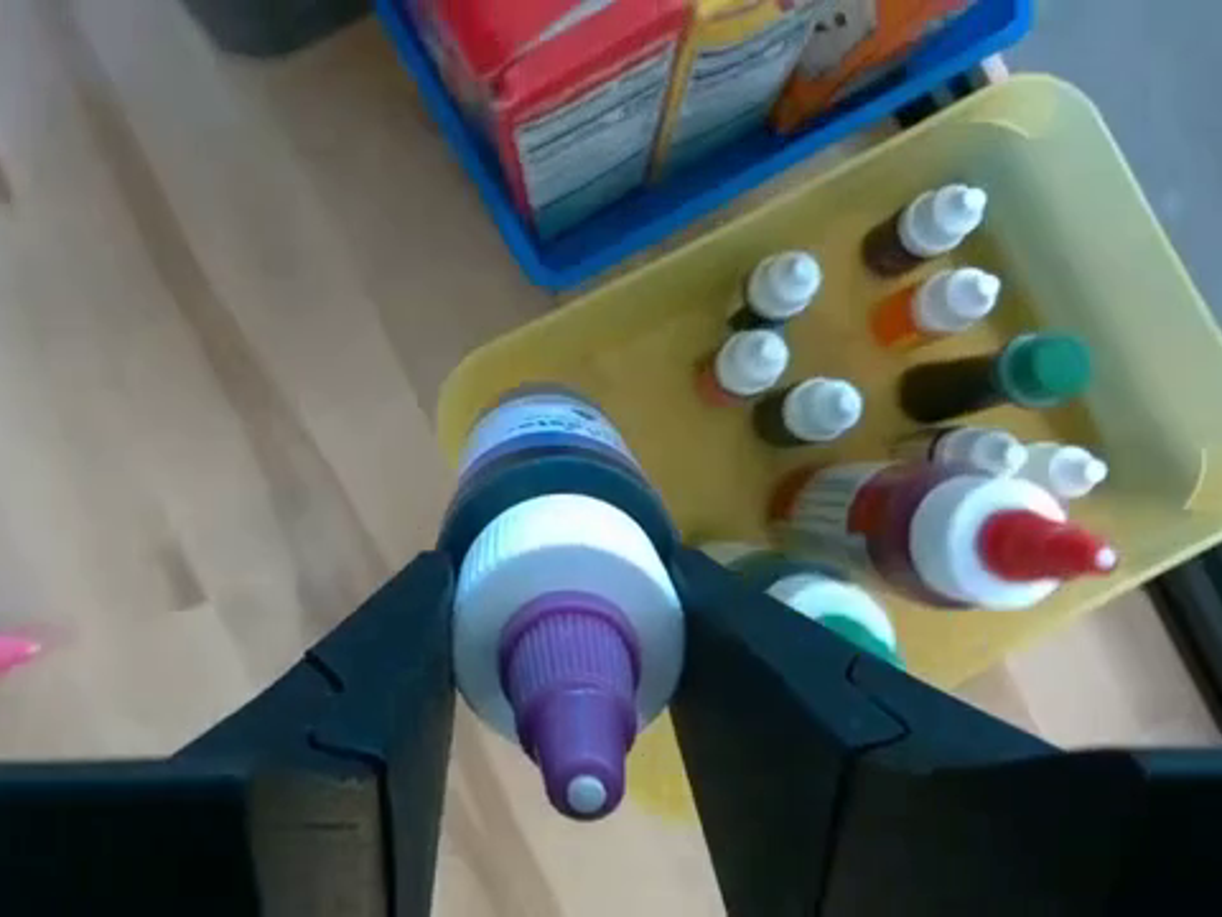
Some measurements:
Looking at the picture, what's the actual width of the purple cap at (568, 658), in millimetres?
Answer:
11 millimetres
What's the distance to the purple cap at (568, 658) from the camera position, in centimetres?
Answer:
8 centimetres
